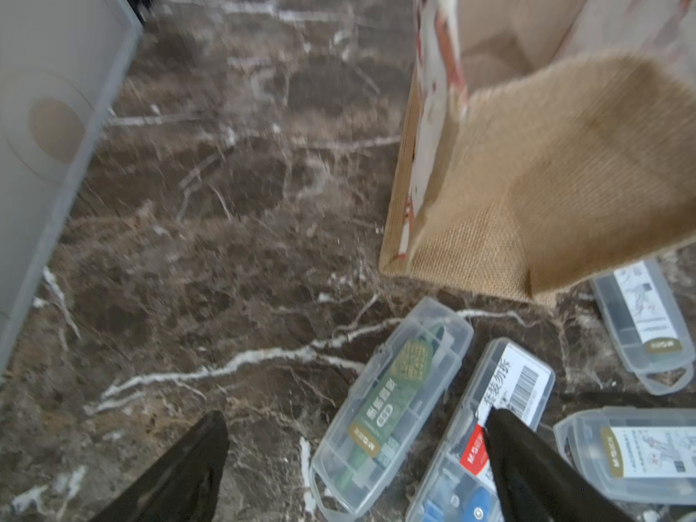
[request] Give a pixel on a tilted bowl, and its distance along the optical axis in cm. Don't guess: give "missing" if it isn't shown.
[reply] missing
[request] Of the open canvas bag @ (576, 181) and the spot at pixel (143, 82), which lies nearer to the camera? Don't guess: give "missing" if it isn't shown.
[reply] open canvas bag @ (576, 181)
